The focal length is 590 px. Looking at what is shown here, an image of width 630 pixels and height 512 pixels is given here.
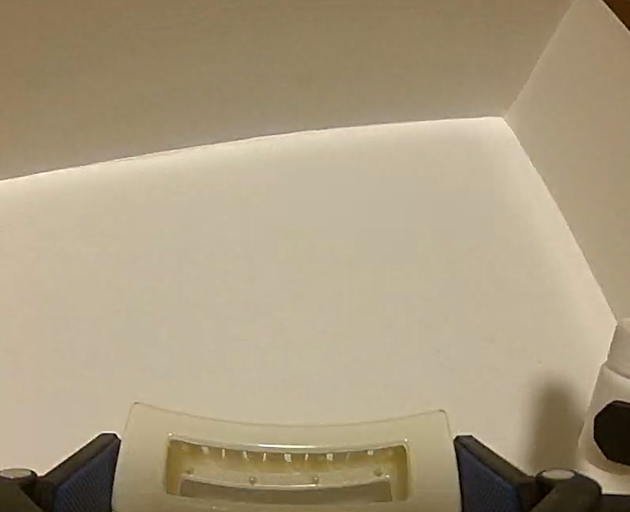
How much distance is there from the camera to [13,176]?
0.813 feet

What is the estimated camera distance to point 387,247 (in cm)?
27.1

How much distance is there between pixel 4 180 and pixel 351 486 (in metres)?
0.210

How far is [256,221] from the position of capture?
263 mm

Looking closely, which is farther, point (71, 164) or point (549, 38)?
point (549, 38)

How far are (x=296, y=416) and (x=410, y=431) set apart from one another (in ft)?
0.287

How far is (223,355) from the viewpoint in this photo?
0.749 ft

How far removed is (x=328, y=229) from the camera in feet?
0.883

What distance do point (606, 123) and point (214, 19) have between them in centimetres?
18.9

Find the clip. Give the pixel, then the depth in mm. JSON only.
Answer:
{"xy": [284, 471], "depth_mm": 137}

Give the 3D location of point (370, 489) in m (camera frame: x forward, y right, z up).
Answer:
(0.136, 0.014, -0.056)

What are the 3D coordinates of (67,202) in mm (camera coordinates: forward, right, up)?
(249, -111, 25)

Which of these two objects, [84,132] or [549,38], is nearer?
[84,132]

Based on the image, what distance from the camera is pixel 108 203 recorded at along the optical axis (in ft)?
0.828

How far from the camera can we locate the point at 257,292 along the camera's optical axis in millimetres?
246

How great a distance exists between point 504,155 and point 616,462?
0.667ft

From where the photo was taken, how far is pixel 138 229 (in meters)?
0.250

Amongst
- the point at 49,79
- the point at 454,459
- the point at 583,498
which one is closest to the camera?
the point at 583,498
